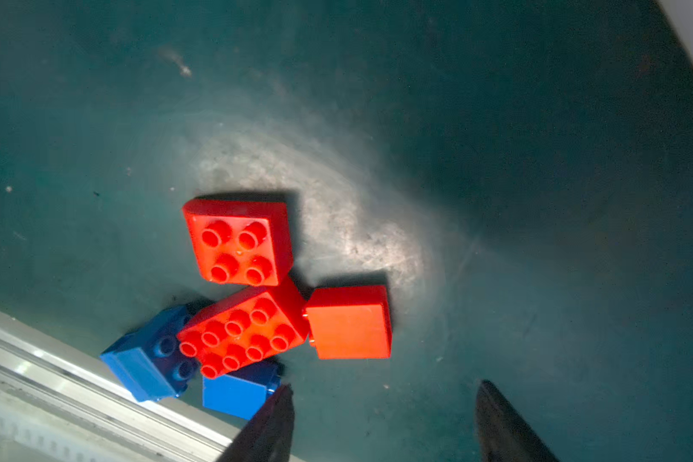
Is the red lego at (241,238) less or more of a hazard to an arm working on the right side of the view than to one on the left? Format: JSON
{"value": "less"}
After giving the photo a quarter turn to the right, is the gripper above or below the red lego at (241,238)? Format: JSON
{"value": "below"}
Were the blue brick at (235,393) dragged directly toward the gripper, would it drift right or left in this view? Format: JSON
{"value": "right"}
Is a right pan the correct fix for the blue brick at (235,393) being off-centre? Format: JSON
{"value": "no"}
